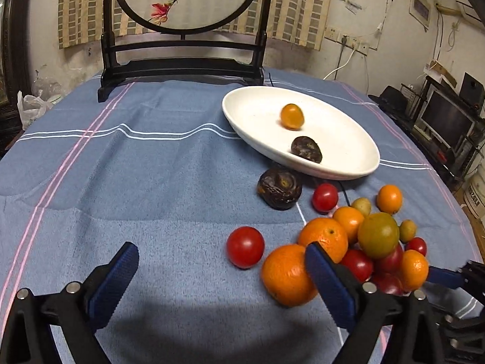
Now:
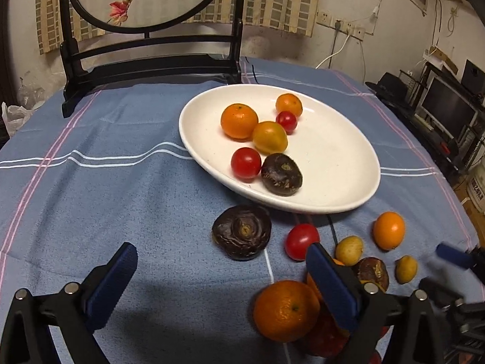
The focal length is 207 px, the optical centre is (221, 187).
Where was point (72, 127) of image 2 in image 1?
[111, 109]
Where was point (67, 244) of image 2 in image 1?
[122, 196]
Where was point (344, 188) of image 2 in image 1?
[352, 168]
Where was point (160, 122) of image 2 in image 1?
[198, 111]
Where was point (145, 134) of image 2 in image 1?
[187, 119]
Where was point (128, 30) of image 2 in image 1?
[167, 30]
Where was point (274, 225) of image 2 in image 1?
[303, 185]
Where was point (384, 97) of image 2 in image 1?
[386, 109]
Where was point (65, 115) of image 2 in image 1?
[100, 100]
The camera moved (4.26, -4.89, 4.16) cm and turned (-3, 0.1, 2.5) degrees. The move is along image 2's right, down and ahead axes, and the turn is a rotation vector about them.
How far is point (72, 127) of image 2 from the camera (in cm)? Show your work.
Match in image 1: (111, 109)
Lens distortion: too large to triangulate
Depth by eye ≈ 26.6 cm
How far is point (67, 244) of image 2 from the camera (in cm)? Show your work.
Match in image 1: (122, 196)
Lens distortion: too large to triangulate
Depth by eye ≈ 14.4 cm
